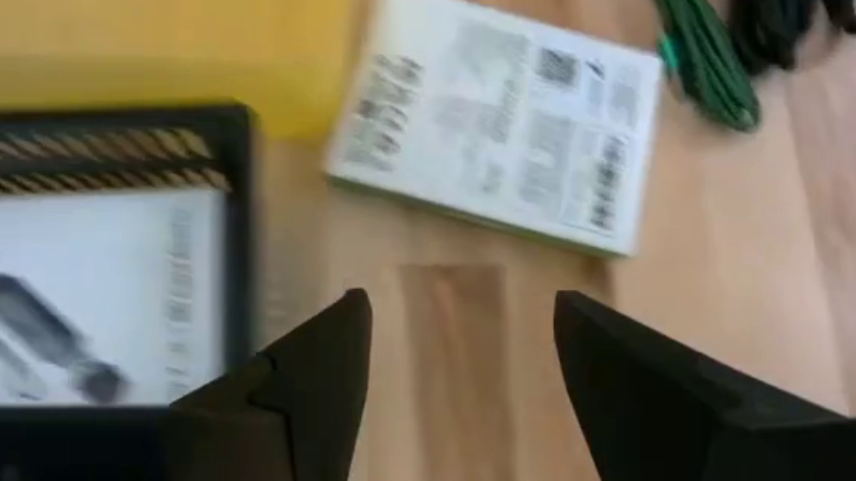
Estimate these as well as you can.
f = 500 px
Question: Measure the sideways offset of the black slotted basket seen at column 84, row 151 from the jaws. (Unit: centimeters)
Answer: Left: 10.9 cm

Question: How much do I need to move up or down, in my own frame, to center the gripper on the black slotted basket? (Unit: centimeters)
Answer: Up: 2.6 cm

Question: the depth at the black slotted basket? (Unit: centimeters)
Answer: 14.6 cm

